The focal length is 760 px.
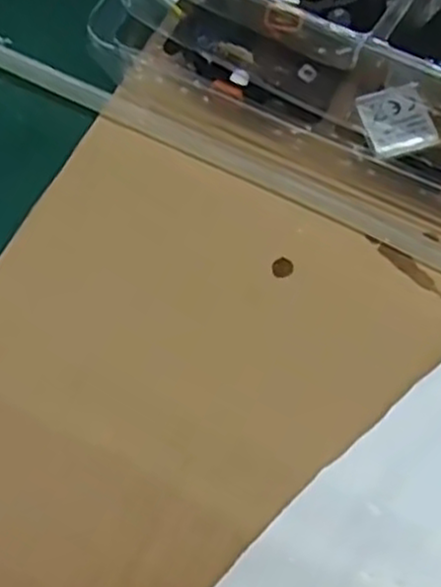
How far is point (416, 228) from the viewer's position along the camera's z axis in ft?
0.690

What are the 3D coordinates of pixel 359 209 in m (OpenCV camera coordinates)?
(0.039, -0.024, 0.213)

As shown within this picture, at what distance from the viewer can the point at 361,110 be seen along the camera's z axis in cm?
20.7

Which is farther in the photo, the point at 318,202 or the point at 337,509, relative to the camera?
the point at 318,202

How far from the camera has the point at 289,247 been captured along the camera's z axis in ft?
0.689

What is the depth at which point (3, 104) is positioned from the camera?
0.766 ft

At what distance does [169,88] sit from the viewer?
0.228 metres

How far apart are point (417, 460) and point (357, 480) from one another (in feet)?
0.050

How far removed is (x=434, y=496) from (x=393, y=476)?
0.010 m

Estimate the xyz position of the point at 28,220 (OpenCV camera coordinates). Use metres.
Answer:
(-0.054, -0.021, 0.212)

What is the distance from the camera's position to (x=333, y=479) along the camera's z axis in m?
0.181

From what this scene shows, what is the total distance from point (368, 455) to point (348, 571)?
26 millimetres

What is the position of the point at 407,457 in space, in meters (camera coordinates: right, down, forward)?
(0.044, 0.038, 0.182)

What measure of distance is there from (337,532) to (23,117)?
0.150 m

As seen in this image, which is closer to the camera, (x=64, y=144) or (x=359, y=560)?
(x=359, y=560)

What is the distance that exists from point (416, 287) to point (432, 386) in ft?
0.093

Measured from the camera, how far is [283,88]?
21.8cm

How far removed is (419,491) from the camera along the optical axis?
0.587 ft

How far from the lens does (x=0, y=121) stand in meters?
0.230

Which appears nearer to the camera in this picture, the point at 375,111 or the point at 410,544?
the point at 410,544

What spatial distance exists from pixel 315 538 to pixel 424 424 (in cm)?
3.8
